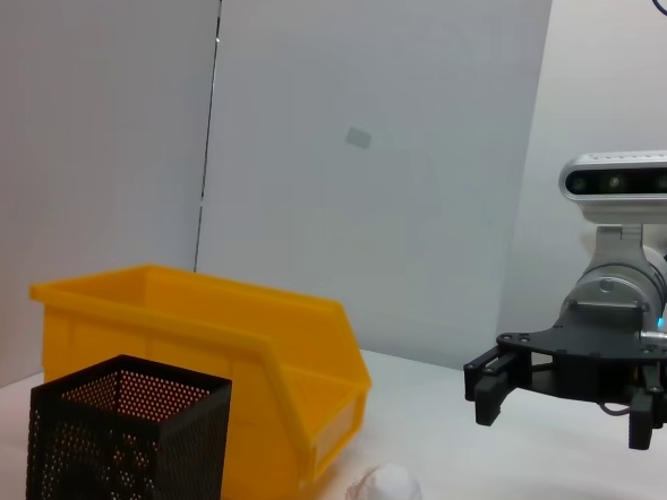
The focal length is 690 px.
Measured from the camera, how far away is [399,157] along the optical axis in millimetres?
872

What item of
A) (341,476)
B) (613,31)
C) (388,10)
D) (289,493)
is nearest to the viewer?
(289,493)

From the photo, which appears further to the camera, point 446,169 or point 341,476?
point 446,169

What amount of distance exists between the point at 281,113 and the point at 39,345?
419 mm

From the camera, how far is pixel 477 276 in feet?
2.857

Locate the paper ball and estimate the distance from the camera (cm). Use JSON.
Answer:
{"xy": [386, 499], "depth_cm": 42.9}

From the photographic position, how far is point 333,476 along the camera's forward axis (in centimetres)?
51.8

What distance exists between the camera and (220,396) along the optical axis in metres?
0.354

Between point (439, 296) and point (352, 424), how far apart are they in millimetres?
381

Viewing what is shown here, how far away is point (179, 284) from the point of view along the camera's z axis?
0.594 m

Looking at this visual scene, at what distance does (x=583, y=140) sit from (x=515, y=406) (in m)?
1.299

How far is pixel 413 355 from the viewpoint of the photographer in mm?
894

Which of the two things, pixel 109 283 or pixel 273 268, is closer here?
pixel 109 283

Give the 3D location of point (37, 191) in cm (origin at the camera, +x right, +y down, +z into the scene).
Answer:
(-26.3, -5.2, 61.7)

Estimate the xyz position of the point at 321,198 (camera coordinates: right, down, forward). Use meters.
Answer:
(-0.016, -0.067, 0.897)

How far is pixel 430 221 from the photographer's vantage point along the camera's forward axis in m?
0.873

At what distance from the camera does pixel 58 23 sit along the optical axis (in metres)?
0.612

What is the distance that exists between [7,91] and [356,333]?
51.1cm
